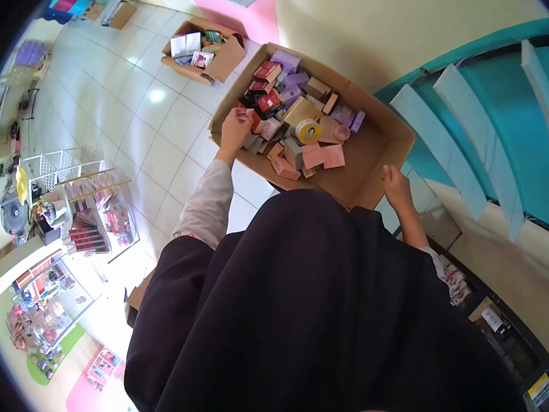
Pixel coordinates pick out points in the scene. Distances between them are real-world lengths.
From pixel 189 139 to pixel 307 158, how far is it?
0.863 m

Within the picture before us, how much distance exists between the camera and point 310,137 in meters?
0.665

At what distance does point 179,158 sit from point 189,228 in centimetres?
111.5

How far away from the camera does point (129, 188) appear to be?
4.279 ft

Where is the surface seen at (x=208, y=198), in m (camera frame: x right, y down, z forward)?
(-0.119, -0.014, 0.366)

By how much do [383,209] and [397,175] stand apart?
190 mm

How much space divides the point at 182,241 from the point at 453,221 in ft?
5.533

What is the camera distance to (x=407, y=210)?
1.188 ft

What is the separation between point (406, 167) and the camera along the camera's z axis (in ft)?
3.793

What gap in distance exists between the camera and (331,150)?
0.704m

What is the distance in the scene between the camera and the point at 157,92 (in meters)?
1.117

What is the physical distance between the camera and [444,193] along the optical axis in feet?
3.695

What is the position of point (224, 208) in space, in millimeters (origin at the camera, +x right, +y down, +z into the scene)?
(-95, 5, 389)

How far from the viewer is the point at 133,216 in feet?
4.294

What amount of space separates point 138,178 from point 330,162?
1.339 m

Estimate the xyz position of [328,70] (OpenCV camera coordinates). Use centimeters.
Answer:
(14.4, -39.2, 50.2)

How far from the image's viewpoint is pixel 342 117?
66.3cm
